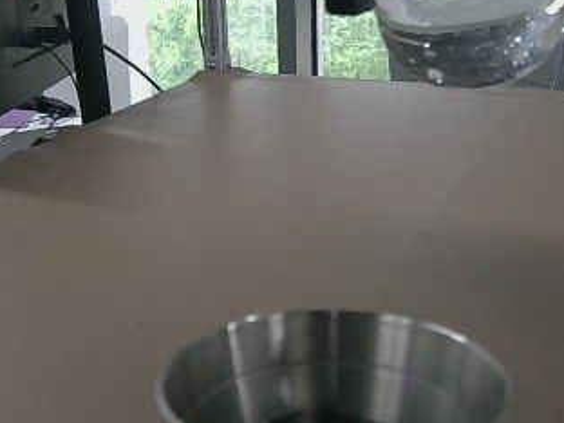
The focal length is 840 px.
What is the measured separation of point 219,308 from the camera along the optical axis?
58.9 cm

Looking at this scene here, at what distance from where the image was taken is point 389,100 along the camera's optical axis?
115.6 centimetres

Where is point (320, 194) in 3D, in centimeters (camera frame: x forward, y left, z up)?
(80.3, -3.7, 1.6)

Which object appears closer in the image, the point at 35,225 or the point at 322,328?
the point at 322,328

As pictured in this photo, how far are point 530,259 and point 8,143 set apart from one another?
775mm

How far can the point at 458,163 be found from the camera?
2.893 feet

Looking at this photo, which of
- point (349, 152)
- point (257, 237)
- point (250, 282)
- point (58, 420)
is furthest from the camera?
point (349, 152)

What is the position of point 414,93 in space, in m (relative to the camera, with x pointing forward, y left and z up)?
(1.186, -0.186, 0.166)

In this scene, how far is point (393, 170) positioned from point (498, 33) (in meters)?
0.716

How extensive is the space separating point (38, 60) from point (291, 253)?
1.910 ft

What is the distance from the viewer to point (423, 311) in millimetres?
580

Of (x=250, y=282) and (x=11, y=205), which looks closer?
(x=250, y=282)

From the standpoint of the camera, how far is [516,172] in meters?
0.851

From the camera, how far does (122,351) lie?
21.09 inches

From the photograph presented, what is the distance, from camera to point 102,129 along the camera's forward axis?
1.051 meters

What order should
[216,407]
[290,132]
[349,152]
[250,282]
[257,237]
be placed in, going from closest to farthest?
[216,407], [250,282], [257,237], [349,152], [290,132]

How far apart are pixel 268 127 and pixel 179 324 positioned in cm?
50.7

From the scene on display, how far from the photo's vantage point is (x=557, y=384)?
0.492m

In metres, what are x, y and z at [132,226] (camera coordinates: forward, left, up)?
(0.739, 0.132, -0.014)

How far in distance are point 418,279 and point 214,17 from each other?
79.4 cm

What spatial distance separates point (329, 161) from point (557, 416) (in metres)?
0.478

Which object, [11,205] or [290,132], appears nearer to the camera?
[11,205]

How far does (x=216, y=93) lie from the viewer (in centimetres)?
122.0
